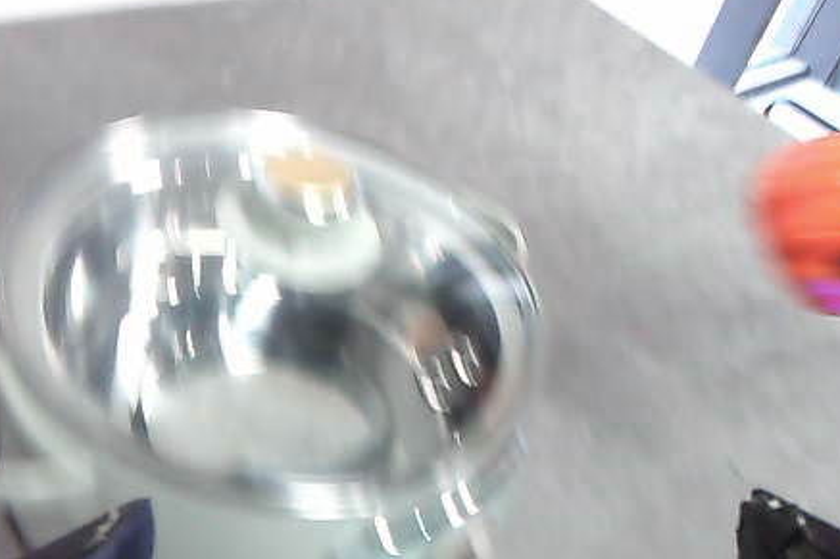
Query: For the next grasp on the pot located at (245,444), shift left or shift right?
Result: left
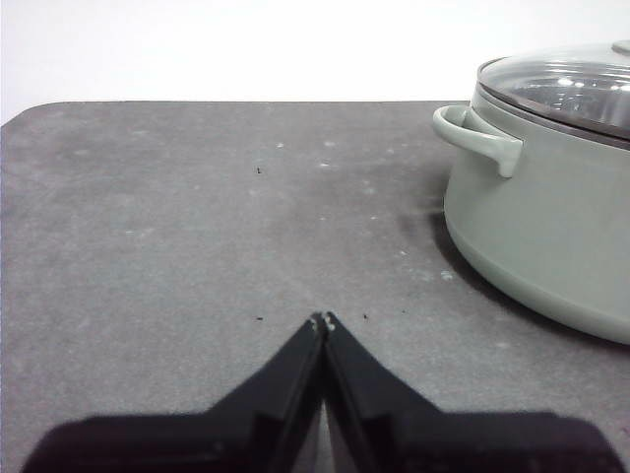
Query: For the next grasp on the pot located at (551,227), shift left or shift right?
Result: right
